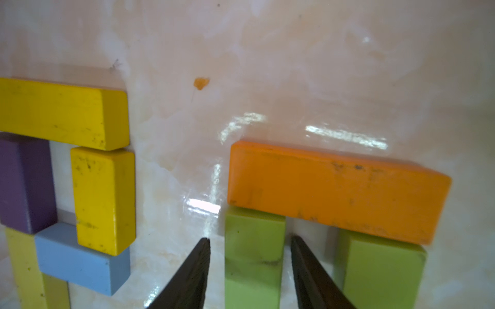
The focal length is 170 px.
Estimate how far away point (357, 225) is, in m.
0.08
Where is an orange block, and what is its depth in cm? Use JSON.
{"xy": [368, 195], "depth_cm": 7.3}
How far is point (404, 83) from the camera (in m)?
0.08
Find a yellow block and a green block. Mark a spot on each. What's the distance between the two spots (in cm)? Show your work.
Yellow block: pixel (81, 116), depth: about 9.2 cm
Green block: pixel (255, 230), depth: about 8.6 cm
Difference in the image plane: about 10.7 cm
Depth difference = 9.2 - 8.6 = 0.6 cm
Total distance = sqrt(difference in the image plane^2 + depth difference^2) = sqrt(10.7^2 + 0.6^2) = 10.7 cm
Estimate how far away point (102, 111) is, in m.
0.09
